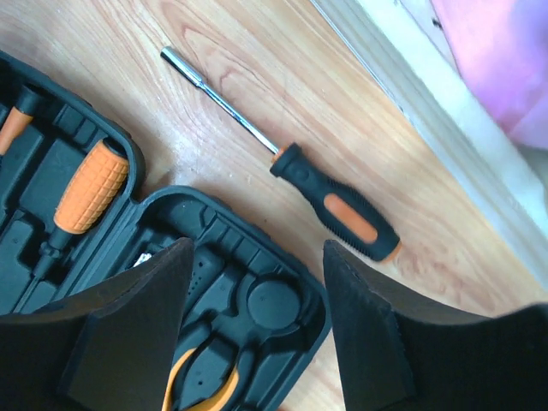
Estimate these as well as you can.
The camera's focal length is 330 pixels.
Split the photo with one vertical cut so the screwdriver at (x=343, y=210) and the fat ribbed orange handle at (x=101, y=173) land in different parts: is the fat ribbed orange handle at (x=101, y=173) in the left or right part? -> left
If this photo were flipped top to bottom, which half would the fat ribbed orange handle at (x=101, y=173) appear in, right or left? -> left
